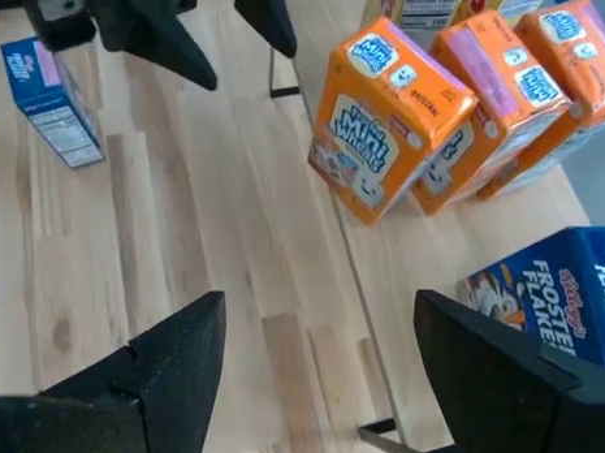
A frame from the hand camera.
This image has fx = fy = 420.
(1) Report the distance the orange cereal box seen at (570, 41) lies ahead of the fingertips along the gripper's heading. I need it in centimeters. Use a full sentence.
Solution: The remaining forward travel before the fingers are even with the orange cereal box seen at (570, 41) is 16.2 centimeters.
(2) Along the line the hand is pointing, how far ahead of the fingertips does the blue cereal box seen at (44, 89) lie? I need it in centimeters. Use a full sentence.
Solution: To be level with the blue cereal box seen at (44, 89), the gripper must still advance 29.9 centimeters.
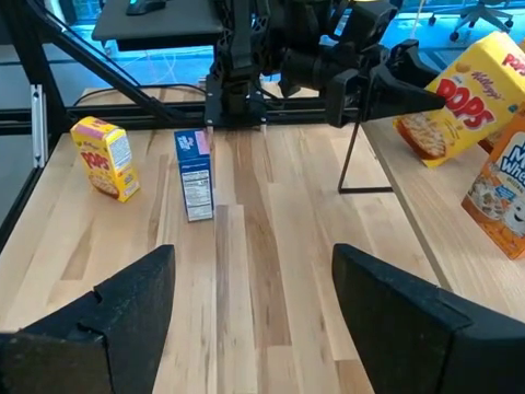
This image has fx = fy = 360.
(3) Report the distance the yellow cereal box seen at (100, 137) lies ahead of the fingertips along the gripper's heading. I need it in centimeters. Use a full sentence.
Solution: The remaining forward travel before the fingers are even with the yellow cereal box seen at (100, 137) is 40.4 centimeters.
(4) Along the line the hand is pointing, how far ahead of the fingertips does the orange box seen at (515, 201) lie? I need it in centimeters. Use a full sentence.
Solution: To be level with the orange box seen at (515, 201), the gripper must still advance 18.1 centimeters.
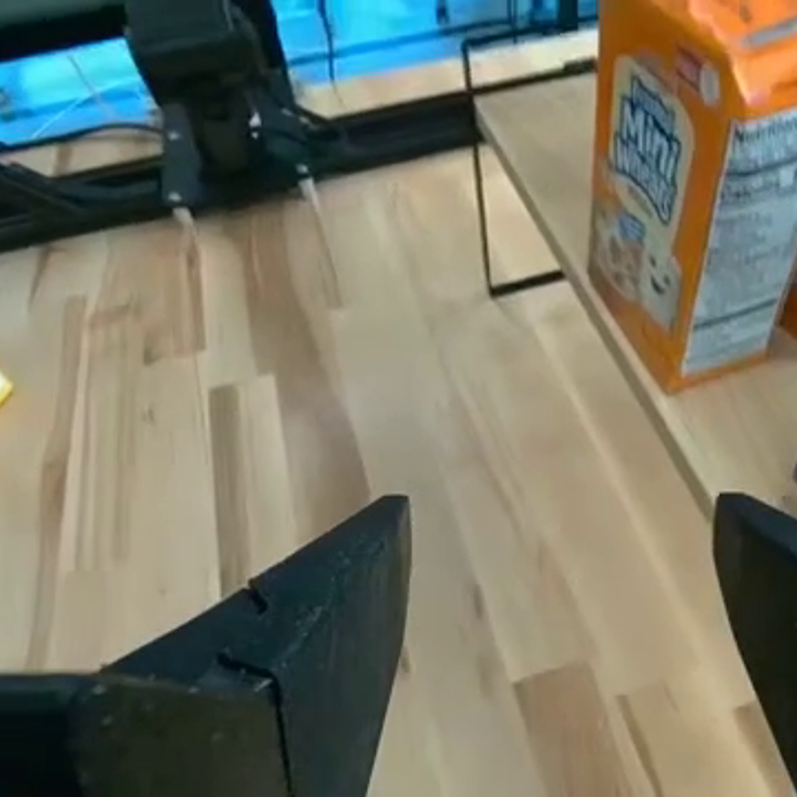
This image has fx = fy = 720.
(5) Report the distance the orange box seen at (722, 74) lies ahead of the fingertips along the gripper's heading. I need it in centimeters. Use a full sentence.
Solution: The remaining forward travel before the fingers are even with the orange box seen at (722, 74) is 9.7 centimeters.
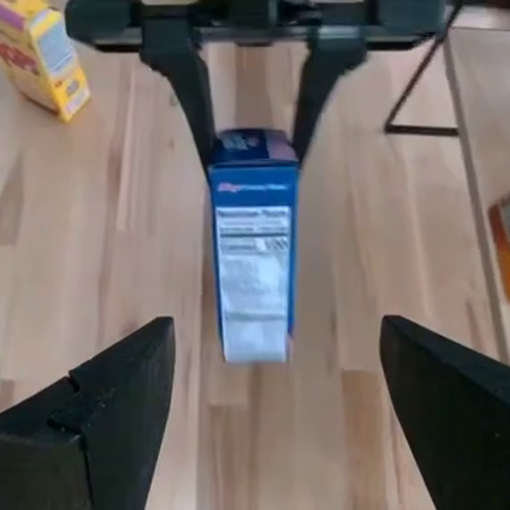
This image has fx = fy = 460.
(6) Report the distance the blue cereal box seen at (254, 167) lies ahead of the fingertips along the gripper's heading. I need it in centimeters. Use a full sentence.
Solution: The remaining forward travel before the fingers are even with the blue cereal box seen at (254, 167) is 12.6 centimeters.
